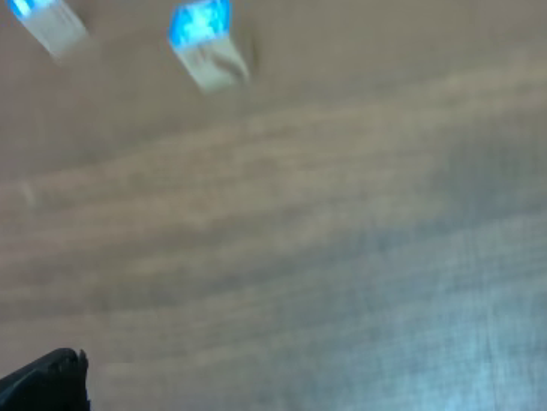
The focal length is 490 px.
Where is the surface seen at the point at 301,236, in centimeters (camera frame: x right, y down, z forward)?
(1.2, 1.2, 19.2)

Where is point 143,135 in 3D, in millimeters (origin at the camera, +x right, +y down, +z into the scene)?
(-66, -36, 265)

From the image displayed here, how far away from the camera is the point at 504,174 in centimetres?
17.2

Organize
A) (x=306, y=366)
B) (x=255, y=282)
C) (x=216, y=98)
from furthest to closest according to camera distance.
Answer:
1. (x=216, y=98)
2. (x=255, y=282)
3. (x=306, y=366)

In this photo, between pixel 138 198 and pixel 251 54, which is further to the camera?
pixel 251 54

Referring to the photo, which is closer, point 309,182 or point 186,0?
point 309,182

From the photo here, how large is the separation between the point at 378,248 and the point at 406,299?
0.075ft

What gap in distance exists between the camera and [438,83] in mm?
209

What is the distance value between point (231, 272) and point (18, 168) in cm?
16.1

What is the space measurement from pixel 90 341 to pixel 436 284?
0.449ft

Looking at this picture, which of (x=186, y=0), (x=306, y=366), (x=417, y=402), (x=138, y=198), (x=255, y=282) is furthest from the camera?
(x=186, y=0)

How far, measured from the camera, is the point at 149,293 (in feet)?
0.676

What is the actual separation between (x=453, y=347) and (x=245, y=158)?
12.5 centimetres

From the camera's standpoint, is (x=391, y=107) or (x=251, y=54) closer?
(x=391, y=107)

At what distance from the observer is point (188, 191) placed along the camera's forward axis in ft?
0.755

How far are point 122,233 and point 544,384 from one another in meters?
0.181

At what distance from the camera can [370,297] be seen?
167 millimetres

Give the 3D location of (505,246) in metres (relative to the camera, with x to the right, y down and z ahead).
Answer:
(0.080, 0.014, 0.157)

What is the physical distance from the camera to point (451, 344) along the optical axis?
0.485 feet

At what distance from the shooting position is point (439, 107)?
7.90 inches

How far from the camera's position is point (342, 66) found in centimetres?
23.8

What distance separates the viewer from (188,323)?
0.191m

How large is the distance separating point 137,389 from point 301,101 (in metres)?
0.142
